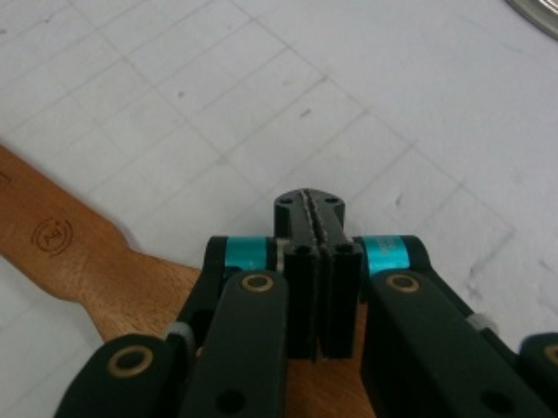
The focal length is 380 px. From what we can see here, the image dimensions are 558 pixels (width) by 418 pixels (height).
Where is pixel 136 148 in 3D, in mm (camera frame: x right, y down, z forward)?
(-48, -20, 126)

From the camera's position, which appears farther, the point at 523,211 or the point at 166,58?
the point at 166,58

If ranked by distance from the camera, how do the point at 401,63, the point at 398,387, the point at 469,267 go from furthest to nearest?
the point at 401,63
the point at 469,267
the point at 398,387

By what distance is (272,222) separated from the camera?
0.381 feet

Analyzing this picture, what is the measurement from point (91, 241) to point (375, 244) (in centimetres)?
8.2

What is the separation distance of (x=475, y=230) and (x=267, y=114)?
0.08m

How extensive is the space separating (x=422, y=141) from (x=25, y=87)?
14.3 centimetres

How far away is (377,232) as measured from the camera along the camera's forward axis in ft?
0.38

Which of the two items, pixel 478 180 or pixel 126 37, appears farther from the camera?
pixel 126 37

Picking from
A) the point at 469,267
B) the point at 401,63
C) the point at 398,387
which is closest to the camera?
the point at 398,387

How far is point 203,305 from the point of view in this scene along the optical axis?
6.9 centimetres

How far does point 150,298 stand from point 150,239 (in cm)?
2.2

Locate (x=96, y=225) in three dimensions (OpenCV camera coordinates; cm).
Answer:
(-5.5, 0.5, 11.3)

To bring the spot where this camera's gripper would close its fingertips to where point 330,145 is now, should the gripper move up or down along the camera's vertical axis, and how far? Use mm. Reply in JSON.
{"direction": "up", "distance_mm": 27}

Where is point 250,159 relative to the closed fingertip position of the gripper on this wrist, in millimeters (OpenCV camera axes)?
(-15, -23, 12)

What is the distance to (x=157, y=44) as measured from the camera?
14.3 cm

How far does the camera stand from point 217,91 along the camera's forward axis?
13.5cm

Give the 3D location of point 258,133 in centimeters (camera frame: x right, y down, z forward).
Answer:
(-0.7, -2.6, 12.8)

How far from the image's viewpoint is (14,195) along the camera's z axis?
11.6cm

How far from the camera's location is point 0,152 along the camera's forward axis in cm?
12.2

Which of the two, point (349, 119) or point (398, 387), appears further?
point (349, 119)

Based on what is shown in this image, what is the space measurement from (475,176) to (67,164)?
13.3 cm

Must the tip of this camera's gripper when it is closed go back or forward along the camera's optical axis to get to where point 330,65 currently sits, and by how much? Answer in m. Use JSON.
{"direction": "forward", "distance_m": 0.027}

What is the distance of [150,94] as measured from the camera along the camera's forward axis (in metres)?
0.13

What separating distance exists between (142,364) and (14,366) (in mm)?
74

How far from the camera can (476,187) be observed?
121 millimetres

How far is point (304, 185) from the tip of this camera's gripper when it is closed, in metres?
0.02
